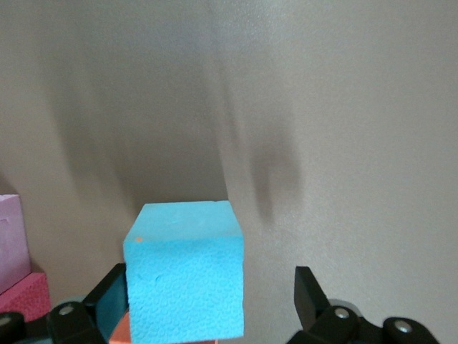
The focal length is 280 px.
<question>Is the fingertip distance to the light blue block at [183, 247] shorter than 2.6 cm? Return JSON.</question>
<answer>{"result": false}</answer>
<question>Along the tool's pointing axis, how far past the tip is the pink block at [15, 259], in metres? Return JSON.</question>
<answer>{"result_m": 0.038}</answer>
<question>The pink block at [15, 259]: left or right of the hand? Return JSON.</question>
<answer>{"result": "left"}</answer>
